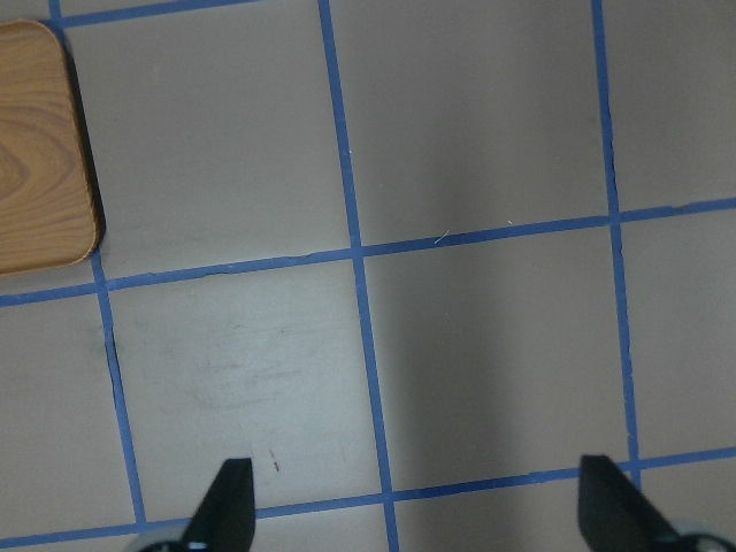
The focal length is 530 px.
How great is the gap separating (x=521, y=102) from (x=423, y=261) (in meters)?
0.17

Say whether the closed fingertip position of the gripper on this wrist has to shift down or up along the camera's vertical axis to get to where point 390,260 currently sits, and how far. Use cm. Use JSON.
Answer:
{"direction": "up", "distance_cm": 7.2}

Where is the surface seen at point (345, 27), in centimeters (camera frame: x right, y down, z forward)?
(-2.5, -22.2, 47.6)

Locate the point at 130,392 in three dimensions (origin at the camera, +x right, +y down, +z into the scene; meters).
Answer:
(-0.230, 0.112, 0.505)

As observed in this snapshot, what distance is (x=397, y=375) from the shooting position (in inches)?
19.84

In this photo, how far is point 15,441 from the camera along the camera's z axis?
0.51 meters

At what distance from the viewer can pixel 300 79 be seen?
1.575 ft

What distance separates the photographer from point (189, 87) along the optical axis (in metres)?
0.48

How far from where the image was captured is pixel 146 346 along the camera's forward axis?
501mm

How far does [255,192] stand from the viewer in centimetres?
48.9

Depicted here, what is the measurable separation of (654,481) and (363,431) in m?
0.29

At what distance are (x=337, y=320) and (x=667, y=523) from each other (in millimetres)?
398

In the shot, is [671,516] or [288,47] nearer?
[288,47]

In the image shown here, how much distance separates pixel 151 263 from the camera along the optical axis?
49.4cm

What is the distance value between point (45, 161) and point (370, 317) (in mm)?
329

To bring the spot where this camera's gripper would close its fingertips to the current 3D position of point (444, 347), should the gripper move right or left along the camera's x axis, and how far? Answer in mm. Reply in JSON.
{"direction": "right", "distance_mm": 56}

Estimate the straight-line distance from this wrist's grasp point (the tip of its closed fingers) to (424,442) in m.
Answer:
0.37

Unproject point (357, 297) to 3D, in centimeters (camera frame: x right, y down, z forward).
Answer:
(-1.5, 2.1, 49.7)

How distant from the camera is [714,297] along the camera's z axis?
1.634 ft

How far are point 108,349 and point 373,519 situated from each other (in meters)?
0.30

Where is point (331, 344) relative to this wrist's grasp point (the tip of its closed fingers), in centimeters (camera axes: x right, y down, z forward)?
(-5.1, 0.7, 34.1)

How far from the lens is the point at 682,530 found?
0.52 metres

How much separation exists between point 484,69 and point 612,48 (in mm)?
116

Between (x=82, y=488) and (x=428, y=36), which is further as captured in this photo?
(x=82, y=488)
